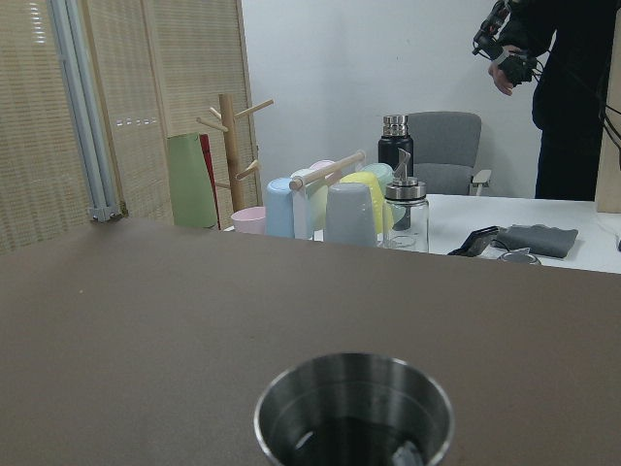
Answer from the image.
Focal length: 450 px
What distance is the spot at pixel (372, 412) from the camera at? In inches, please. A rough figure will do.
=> 10 inches
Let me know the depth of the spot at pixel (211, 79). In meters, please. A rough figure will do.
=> 1.71 meters
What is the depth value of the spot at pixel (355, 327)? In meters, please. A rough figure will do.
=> 0.37 meters
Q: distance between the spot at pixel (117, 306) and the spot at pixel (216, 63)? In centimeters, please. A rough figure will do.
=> 148 centimeters
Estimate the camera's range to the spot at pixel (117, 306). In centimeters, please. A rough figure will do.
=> 44 centimeters
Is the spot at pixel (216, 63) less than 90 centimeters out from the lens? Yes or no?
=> no
